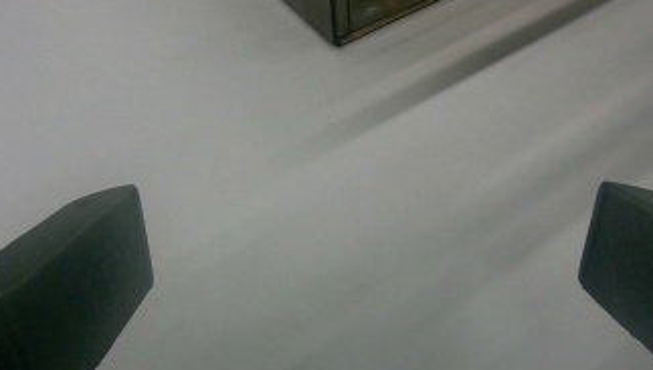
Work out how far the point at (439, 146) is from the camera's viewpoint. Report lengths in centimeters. About 16.5 cm
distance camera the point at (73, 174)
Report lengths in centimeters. About 16.5 cm
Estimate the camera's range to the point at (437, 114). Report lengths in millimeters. About 175 mm
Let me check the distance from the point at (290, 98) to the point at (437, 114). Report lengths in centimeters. About 6.0 cm
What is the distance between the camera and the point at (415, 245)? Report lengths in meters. About 0.140 m
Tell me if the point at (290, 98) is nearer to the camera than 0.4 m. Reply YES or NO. YES
